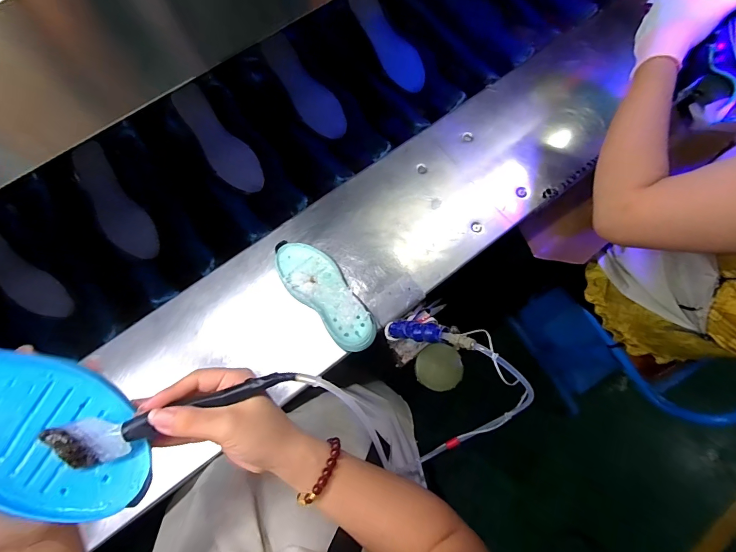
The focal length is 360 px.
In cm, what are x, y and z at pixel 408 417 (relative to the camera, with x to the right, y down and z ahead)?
(7.0, 24.4, 62.6)

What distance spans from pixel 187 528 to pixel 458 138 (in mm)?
710

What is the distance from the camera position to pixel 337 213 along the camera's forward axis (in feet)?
1.973

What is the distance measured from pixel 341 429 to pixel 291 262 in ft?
0.836

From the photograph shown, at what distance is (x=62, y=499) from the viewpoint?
25.7 cm

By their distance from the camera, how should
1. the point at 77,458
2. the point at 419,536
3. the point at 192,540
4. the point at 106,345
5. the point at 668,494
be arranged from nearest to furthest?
1. the point at 77,458
2. the point at 419,536
3. the point at 192,540
4. the point at 106,345
5. the point at 668,494

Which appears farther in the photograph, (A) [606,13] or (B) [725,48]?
(A) [606,13]

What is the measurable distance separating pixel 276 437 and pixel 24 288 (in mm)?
534

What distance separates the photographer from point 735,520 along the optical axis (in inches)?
45.52

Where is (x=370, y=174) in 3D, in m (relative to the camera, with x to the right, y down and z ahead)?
(0.004, -0.175, 0.623)

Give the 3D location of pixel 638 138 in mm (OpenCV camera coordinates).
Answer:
(323, -165, 433)

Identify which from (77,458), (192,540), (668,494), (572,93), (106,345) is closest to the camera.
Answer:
(77,458)

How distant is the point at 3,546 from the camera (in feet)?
0.798

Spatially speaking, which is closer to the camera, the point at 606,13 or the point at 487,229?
the point at 487,229

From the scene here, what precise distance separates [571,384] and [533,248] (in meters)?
0.541

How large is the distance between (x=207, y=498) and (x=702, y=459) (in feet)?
4.978

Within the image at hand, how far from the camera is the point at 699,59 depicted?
1.510ft

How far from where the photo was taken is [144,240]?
1.967ft

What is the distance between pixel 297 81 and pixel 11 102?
1.273ft

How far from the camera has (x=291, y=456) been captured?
29.0 cm

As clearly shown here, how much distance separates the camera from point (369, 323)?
0.528m

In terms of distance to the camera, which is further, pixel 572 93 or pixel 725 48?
pixel 572 93

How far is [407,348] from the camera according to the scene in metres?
0.599
